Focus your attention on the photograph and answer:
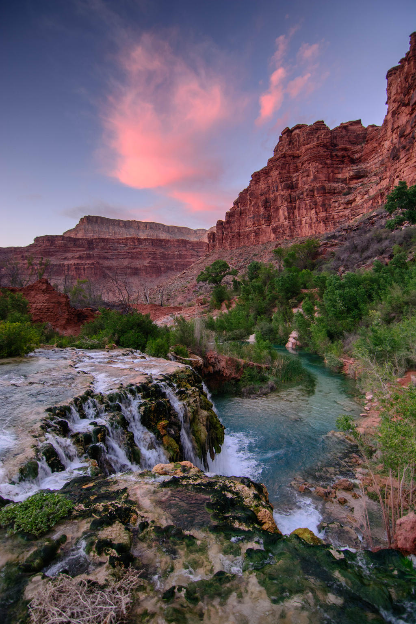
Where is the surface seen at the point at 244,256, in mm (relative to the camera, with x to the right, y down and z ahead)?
(8685, -13099, 62406)

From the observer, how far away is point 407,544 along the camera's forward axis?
281 centimetres

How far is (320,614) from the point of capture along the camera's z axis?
2084 mm

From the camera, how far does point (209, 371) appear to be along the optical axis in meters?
12.8

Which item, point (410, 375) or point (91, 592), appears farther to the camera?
point (410, 375)

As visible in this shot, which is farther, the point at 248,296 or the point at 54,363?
the point at 248,296

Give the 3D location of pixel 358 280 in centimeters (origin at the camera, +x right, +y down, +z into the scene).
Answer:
(969, -203, 1700)

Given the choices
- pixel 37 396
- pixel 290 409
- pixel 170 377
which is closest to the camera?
pixel 37 396

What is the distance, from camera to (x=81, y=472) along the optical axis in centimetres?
405

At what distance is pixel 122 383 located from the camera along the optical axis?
276 inches

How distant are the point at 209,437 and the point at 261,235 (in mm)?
64907

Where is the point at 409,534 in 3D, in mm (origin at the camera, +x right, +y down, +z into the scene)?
(2185, 2410, 2867)

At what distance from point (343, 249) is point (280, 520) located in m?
28.7

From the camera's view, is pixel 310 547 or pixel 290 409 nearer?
pixel 310 547

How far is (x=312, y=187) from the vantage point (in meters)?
56.9

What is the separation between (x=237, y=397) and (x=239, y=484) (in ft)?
28.3

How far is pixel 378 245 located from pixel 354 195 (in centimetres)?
3312

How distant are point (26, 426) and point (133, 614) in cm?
377

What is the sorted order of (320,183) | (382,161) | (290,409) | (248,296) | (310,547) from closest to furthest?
(310,547), (290,409), (248,296), (382,161), (320,183)

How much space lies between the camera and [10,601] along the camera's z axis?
78.7 inches

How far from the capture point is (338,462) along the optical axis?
6.87 meters

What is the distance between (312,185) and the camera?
57062 millimetres

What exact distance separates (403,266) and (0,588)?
21.2 metres
